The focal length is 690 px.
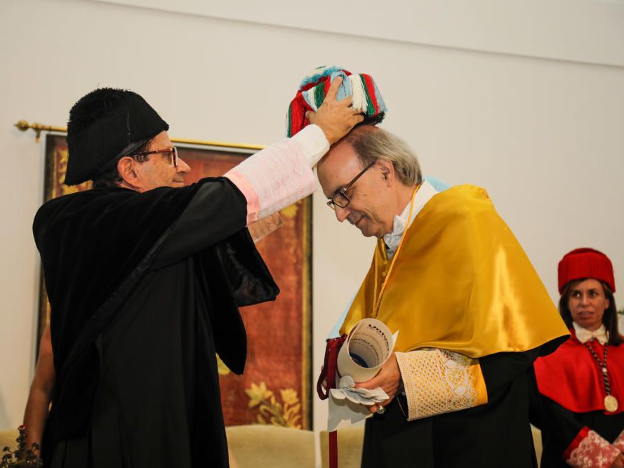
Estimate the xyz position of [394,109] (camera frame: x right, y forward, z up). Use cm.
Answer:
(64, 535, 96)

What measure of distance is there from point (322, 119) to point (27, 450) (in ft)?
4.20

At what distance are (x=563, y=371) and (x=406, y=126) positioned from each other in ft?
6.99

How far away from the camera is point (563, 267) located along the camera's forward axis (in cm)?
468

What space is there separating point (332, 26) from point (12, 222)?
2684 millimetres

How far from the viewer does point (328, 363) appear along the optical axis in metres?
2.46

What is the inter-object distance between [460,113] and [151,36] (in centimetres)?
242

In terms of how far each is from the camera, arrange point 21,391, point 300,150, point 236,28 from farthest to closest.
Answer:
point 236,28
point 21,391
point 300,150

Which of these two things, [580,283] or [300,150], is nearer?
[300,150]

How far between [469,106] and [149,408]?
4356mm

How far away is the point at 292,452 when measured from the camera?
4.20 metres

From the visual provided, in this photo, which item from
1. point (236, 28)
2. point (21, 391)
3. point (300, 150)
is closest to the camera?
point (300, 150)

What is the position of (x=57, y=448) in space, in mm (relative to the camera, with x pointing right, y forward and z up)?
(-672, 1827, -566)

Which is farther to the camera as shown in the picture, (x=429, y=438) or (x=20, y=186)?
(x=20, y=186)

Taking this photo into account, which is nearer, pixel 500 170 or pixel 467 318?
pixel 467 318

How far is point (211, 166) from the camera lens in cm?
474

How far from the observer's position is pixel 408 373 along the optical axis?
218 centimetres

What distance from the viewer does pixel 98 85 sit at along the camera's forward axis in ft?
13.7

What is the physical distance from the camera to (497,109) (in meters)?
5.61

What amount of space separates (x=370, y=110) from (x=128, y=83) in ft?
9.08

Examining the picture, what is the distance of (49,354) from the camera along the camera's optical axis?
122 inches

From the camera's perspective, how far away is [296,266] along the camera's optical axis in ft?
15.7

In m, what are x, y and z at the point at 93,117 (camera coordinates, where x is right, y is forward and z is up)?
(-0.66, 2.10, 0.35)
